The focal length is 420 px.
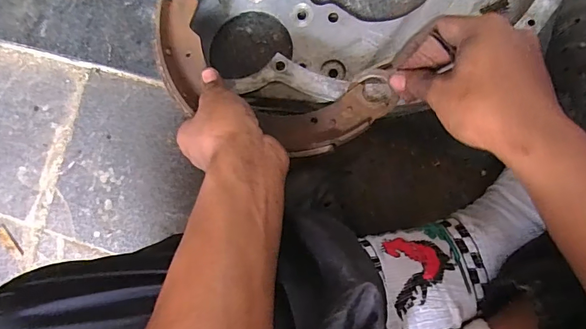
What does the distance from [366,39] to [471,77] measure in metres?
0.19

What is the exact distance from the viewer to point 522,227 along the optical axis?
1.062 ft

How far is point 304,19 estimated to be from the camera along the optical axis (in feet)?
1.49

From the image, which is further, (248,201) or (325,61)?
(325,61)

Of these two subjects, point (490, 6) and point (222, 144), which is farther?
point (490, 6)

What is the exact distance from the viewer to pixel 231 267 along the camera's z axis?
25.1cm

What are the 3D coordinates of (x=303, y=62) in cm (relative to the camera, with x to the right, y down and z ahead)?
(1.1, -10.8, 44.7)

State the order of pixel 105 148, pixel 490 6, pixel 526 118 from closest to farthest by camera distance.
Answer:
pixel 526 118
pixel 490 6
pixel 105 148

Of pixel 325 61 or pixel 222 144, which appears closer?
pixel 222 144

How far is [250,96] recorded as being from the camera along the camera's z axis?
0.40 meters

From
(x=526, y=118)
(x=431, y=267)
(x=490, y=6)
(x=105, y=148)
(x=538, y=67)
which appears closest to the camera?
(x=526, y=118)

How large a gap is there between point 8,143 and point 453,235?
509 millimetres

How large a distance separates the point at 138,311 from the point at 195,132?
5.27 inches

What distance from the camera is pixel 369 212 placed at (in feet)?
1.46

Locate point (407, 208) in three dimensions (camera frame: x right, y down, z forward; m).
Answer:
(0.121, 0.046, 0.443)

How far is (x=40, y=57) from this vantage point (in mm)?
511

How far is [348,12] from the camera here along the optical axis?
17.77 inches

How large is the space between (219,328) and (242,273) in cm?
3.4

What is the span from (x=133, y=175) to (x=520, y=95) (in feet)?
1.30

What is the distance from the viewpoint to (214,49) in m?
0.47

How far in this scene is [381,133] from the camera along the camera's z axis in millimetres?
442

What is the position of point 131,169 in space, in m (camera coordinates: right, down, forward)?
(-0.184, 0.006, 0.483)

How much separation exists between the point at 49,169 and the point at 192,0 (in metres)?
0.27
